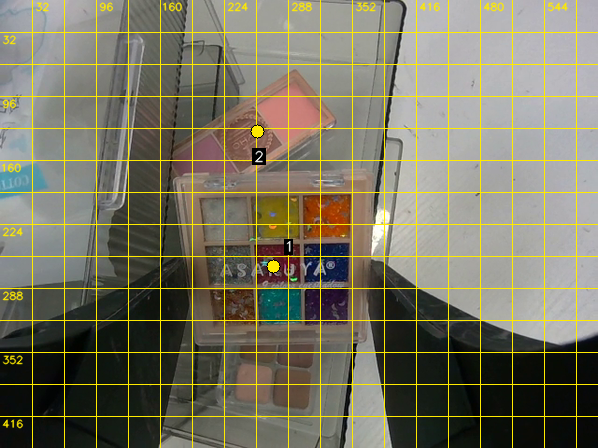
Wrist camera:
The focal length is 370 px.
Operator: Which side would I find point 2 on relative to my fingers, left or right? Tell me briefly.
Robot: left
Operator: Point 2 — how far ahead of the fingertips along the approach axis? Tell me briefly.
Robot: 4.4 in or so.
